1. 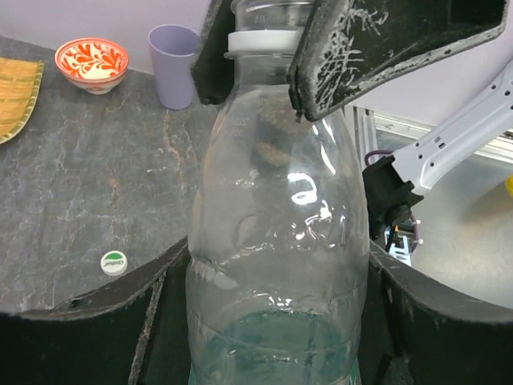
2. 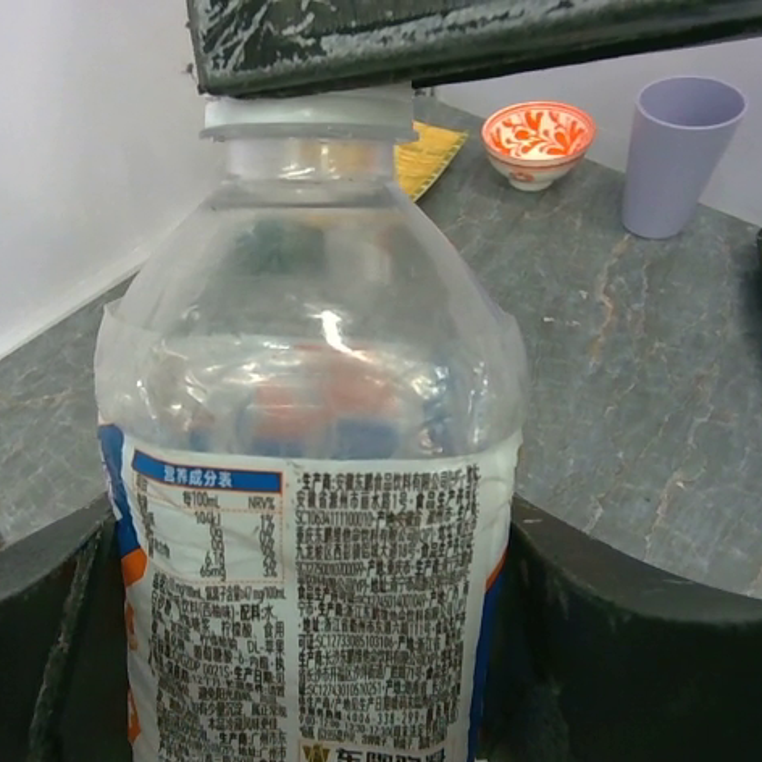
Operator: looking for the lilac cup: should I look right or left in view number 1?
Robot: left
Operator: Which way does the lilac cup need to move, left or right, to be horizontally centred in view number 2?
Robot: left
